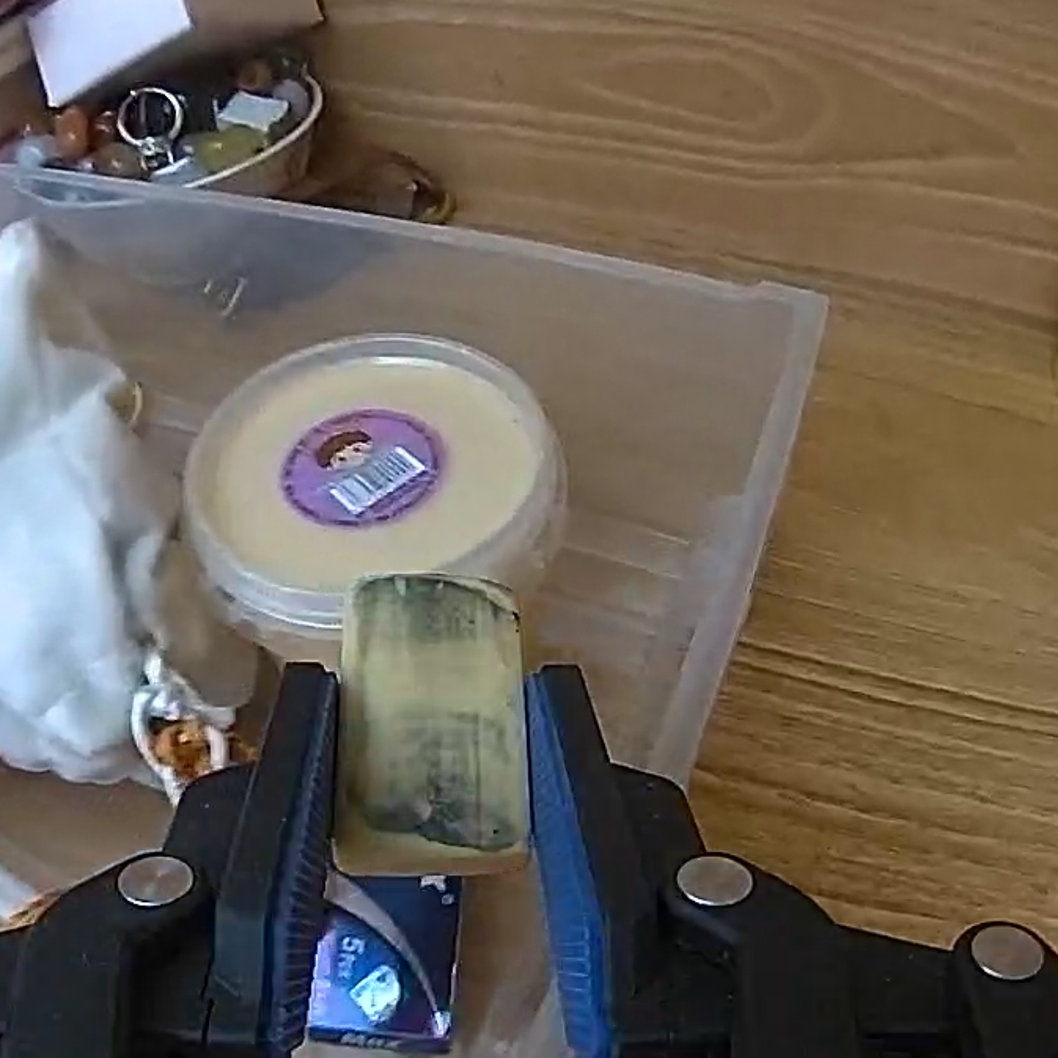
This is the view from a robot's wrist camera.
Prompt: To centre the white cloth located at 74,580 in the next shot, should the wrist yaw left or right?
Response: left

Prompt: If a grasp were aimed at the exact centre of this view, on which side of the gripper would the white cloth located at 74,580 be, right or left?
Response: left

